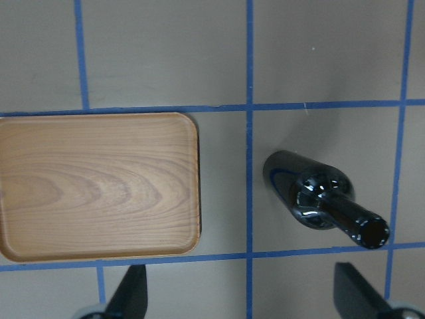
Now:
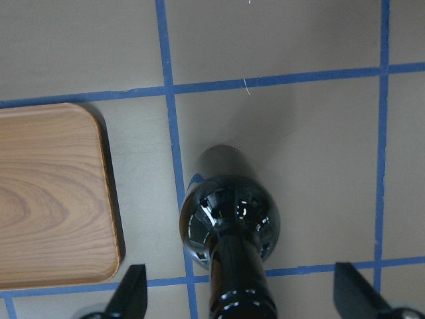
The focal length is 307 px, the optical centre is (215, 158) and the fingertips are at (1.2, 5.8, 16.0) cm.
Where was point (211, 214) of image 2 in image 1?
[314, 190]
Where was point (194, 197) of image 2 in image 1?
[297, 181]
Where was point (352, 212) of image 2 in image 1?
[374, 205]
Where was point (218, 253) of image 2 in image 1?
[333, 207]
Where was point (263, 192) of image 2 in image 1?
[343, 176]
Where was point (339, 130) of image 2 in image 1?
[369, 144]
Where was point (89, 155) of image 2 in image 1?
[185, 152]
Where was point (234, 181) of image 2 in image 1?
[324, 168]
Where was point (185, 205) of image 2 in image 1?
[293, 187]
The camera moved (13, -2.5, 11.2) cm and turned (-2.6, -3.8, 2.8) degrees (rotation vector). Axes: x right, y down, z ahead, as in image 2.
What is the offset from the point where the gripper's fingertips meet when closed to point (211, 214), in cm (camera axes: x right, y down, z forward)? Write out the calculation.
Same point in image 1: (314, 190)
Lens distortion: small
Corrected for the turn = (314, 190) rotated by (2.6, 3.8, -2.8) degrees = (338, 171)
Parallax in x = 338 - 211 = 127 px
Pixels from centre = 338 - 215 = 123 px
Depth = (focal length × move right - pixels from centre × move ahead) / parallax = (307 × 13 - 123 × 11.2) / 127 = (3991 - 1377.6) / 127 = 2613.4 / 127 = 20.6 cm
Right of the camera = (x - centre x) × depth / focal length = (211 - 215) × 20.6 / 307 = -0.3 cm
Down from the camera = (y - centre y) × depth / focal length = (214 - 158) × 20.6 / 307 = 3.8 cm
Offset = (right, down, depth) - fingertips = (-0.3, 3.8, 20.6) - (1.2, 5.8, 16.0) = (-1.5, -2.0, 4.6) cm
Would the fingertips close on that exact spot? no
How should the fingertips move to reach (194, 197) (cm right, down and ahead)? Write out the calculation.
Same point in image 1: (297, 181)
Lens distortion: small
Corrected for the turn = (297, 181) rotated by (2.6, 3.8, -2.8) degrees = (320, 163)
Parallax in x = 320 - 194 = 126 px
Pixels from centre = 320 - 215 = 105 px
Depth = (focal length × move right - pixels from centre × move ahead) / parallax = (307 × 13 - 105 × 11.2) / 126 = (3991 - 1176) / 126 = 2815 / 126 = 22.3 cm
Right of the camera = (x - centre x) × depth / focal length = (194 - 215) × 22.3 / 307 = -1.5 cm
Down from the camera = (y - centre y) × depth / focal length = (197 - 158) × 22.3 / 307 = 2.8 cm
Offset = (right, down, depth) - fingertips = (-1.5, 2.8, 22.3) - (1.2, 5.8, 16.0) = (-2.7, -3.0, 6.3) cm
Would the fingertips close on that exact spot? no
